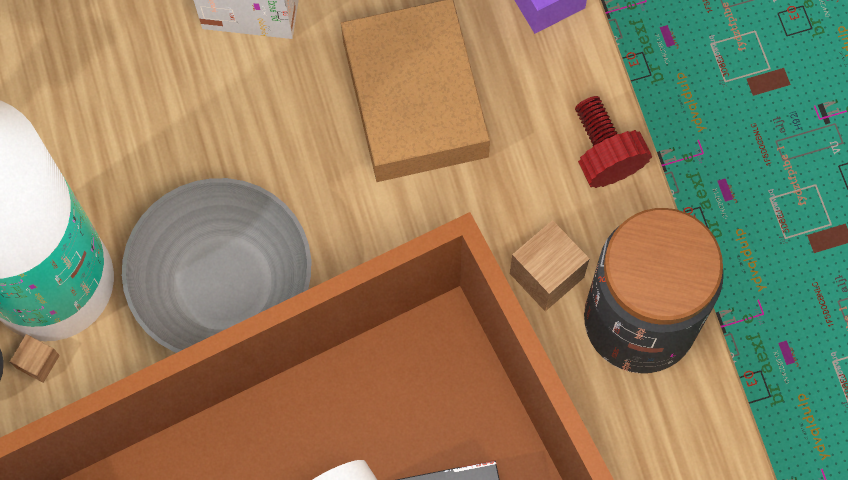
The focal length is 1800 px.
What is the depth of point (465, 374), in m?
1.224
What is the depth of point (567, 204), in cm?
126.3
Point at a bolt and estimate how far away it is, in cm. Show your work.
Pixel: (609, 147)
Edges: (585, 99), (624, 178)
Size in pixels = √((624 - 585)² + (178 - 99)²) = 88 px
Real size ≈ 6.1 cm
Distance = focal length × real size / size in pixels = 1800 × 6.1 / 88 = 124.8 cm
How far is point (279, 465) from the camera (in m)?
1.207
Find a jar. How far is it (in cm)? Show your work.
Pixel: (653, 290)
Edges: (598, 263), (706, 317)
Size in pixels = √((706 - 598)² + (317 - 263)²) = 121 px
Real size ≈ 7.5 cm
Distance = focal length × real size / size in pixels = 1800 × 7.5 / 121 = 111.6 cm
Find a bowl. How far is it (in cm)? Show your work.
Pixel: (212, 260)
Edges: (125, 295), (294, 214)
Size in pixels = √((294 - 125)² + (295 - 214)²) = 187 px
Real size ≈ 12.5 cm
Distance = focal length × real size / size in pixels = 1800 × 12.5 / 187 = 120.3 cm
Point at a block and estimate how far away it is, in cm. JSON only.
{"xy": [548, 265], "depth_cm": 120.2}
